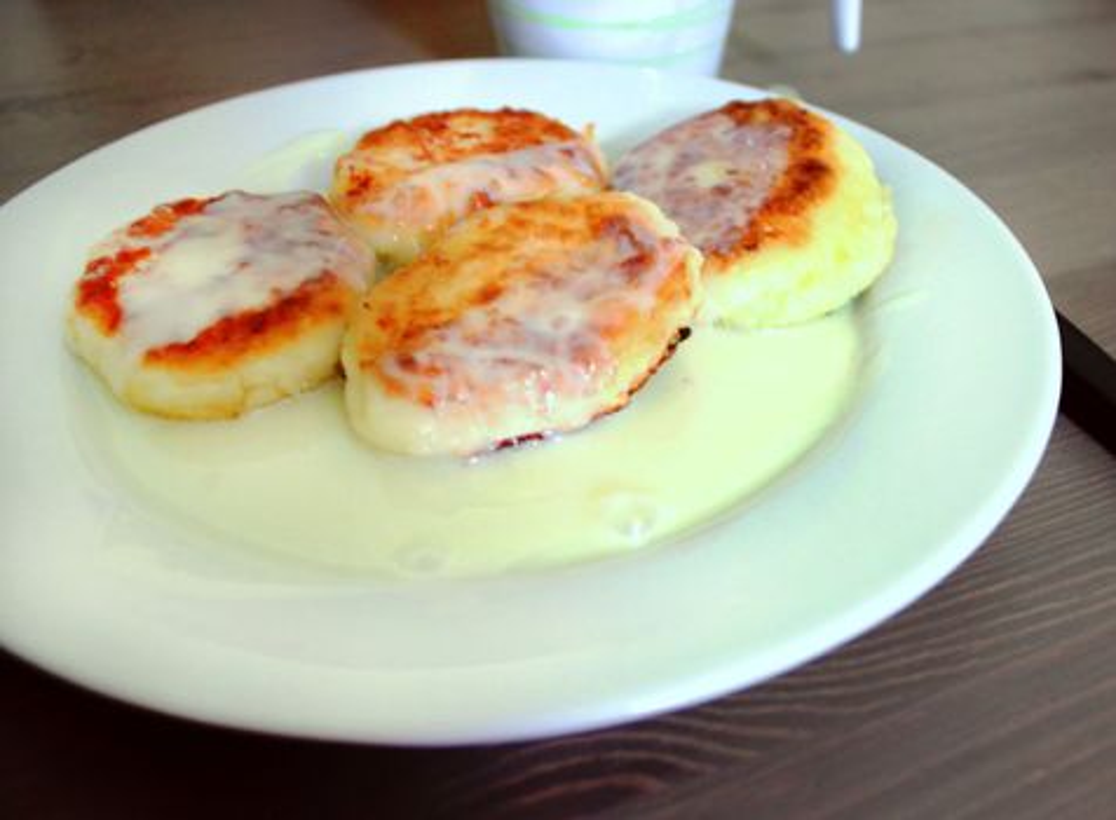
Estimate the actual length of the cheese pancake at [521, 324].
Probably 0.078 metres.

